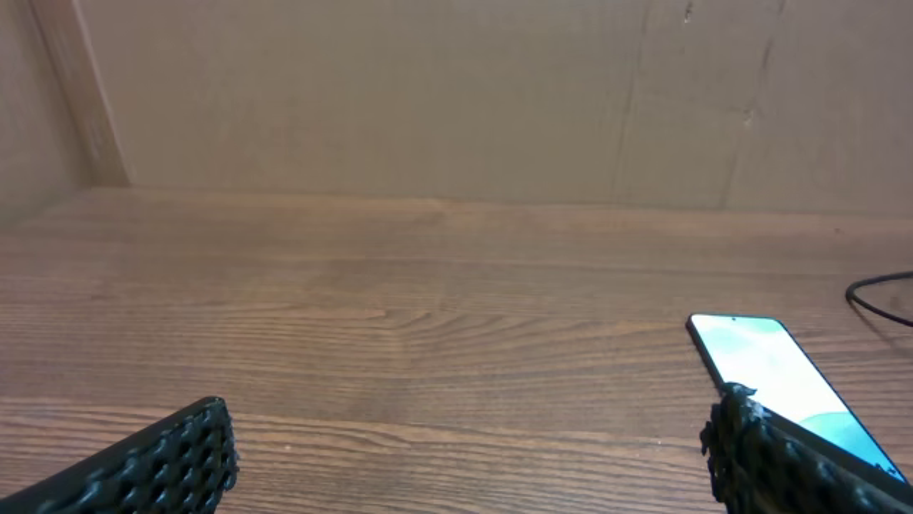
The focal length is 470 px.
The picture puts the phone at a depth of 13.7 inches.
Centering the tool tip on the phone calls for a sideways translation of 8.8 inches right.
